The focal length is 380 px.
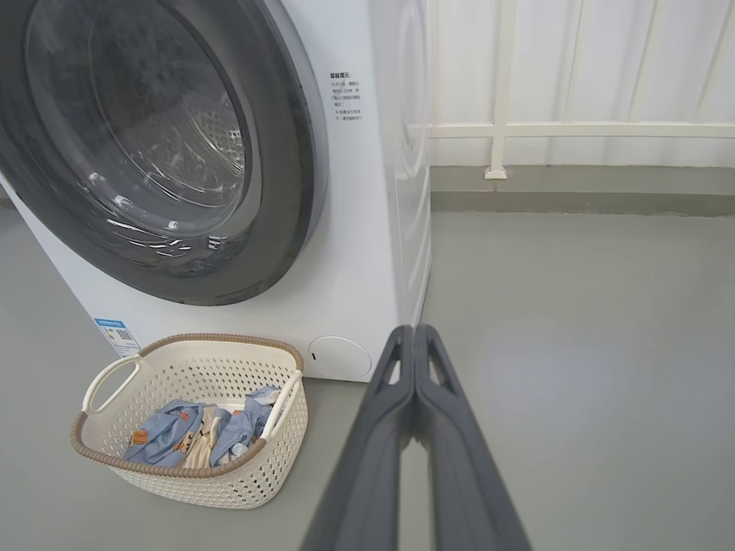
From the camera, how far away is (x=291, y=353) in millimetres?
574

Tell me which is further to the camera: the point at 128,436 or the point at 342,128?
the point at 128,436

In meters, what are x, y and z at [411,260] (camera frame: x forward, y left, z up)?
(0.601, -0.070, 0.023)

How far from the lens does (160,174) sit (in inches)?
21.91

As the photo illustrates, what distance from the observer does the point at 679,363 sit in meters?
0.597

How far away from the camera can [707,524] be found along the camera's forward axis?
0.402 metres

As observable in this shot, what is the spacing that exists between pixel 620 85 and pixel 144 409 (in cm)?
133.7

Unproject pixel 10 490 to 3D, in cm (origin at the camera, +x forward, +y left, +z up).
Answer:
(58.4, 53.8, -32.5)

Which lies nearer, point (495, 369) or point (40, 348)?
point (495, 369)

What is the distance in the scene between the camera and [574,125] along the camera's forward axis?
1.038 metres

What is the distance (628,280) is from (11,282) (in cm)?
166.1

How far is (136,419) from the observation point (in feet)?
1.935

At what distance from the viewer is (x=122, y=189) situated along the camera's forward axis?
21.94 inches

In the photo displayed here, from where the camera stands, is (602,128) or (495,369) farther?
(602,128)

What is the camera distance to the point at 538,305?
769 millimetres

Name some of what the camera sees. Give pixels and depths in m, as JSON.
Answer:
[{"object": "white railing", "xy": [638, 132], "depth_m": 1.004}]

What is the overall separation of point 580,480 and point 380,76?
55.0 centimetres

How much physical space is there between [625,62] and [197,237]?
3.768 ft
